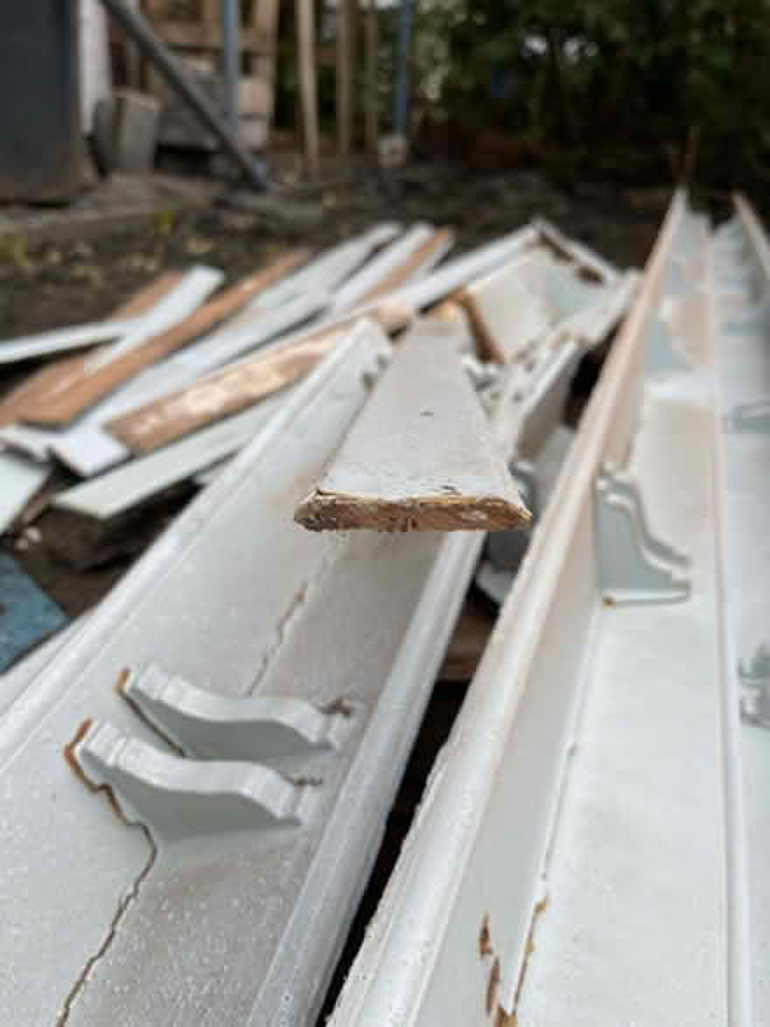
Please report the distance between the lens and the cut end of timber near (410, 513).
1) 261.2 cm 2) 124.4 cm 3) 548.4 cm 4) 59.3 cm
4)
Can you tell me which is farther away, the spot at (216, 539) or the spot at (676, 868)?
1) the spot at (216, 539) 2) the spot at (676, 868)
1)
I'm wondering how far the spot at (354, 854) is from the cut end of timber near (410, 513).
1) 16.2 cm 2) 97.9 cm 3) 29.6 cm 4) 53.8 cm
1)
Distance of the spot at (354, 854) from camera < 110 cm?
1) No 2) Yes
2)
